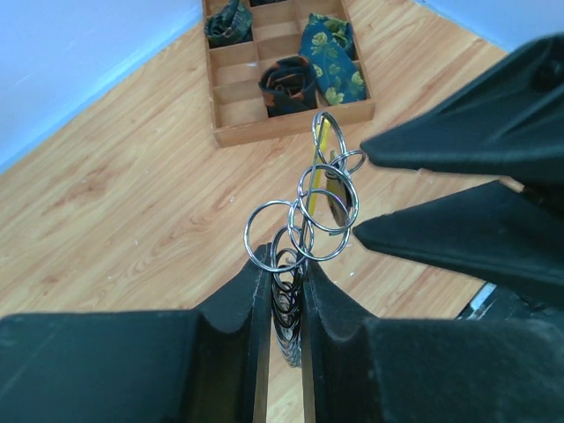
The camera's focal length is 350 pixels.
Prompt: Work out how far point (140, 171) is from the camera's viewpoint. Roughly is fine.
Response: 23 inches

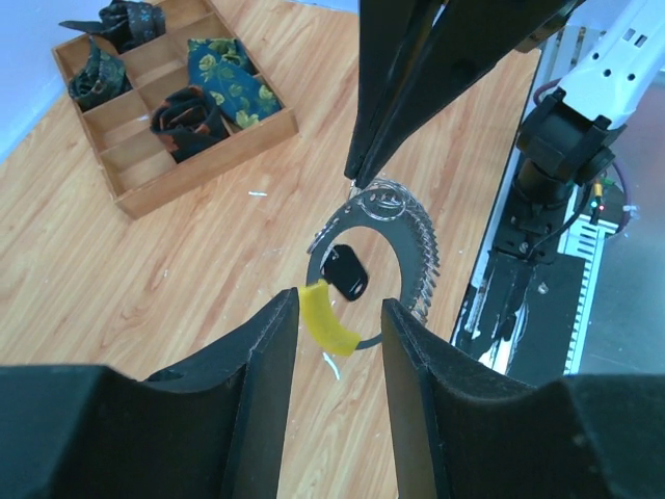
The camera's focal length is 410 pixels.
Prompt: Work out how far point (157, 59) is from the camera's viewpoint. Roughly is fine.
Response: 26 inches

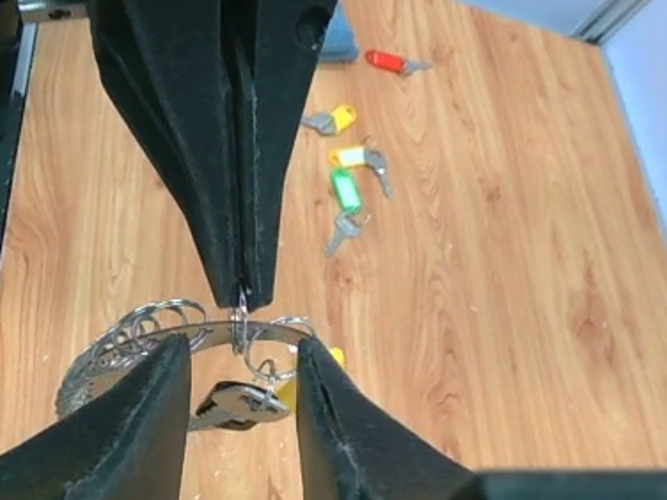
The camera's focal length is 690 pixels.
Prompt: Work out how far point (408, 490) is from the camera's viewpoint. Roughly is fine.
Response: 3 inches

